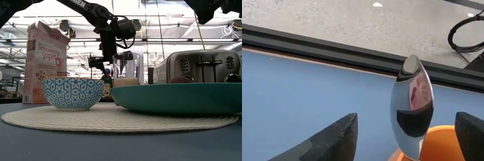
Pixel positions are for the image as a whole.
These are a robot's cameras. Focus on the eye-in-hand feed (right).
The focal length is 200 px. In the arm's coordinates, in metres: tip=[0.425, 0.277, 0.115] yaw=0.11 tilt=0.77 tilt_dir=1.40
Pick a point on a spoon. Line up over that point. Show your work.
Spoon: at (411, 108)
Where the gripper would land: (405, 122)
Error right in the image ~ -0.008 m (as if seen from straight overhead; perspective puts the point's pixel right of the landing spot)
Error up in the image ~ -0.001 m
Image right, in the arm's axes = (cos(yaw), sin(yaw)) = (cos(0.11), sin(0.11)) = (0.994, 0.110)
Image up, in the arm's axes = (-sin(yaw), cos(yaw)) = (-0.110, 0.994)
Move = error right * image right + error up * image up = -0.008 * (0.994, 0.110) + (-0.001) * (-0.110, 0.994) = (-0.008, -0.002) m
New position = tip + move = (0.425, 0.277) + (-0.008, -0.002) = (0.417, 0.275) m
Distance to move = sqrt((-0.008)**2 + (-0.002)**2) = 0.008 m
Lined up before the move (within 0.02 m)? 0.008 < 0.02, so yes
